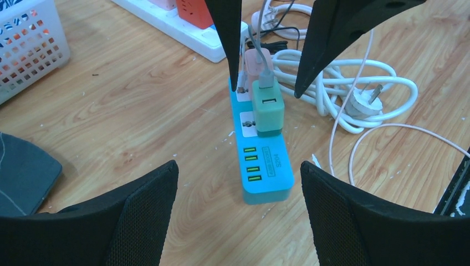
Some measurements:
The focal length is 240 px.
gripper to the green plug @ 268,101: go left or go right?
I'm going with right.
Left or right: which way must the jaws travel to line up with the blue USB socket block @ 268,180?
Right for the blue USB socket block @ 268,180.
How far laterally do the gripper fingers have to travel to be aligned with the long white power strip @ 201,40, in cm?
6 cm to the left, roughly.
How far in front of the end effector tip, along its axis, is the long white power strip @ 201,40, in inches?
About 10 in along the axis.
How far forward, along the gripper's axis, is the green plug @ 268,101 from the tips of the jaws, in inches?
Approximately 3 in.
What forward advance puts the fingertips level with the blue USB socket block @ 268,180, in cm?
3 cm along the approach axis.
